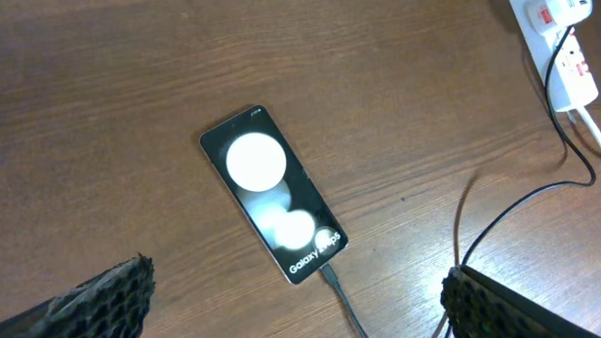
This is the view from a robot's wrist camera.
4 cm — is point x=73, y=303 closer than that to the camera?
no
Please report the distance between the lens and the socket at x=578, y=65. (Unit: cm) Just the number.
41.3
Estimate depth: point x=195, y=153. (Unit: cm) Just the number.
29.8
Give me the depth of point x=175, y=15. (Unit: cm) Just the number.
31.4
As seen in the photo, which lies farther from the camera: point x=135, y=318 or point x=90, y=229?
point x=90, y=229
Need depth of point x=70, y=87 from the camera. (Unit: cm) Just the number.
28.0
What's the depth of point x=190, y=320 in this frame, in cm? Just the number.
27.5
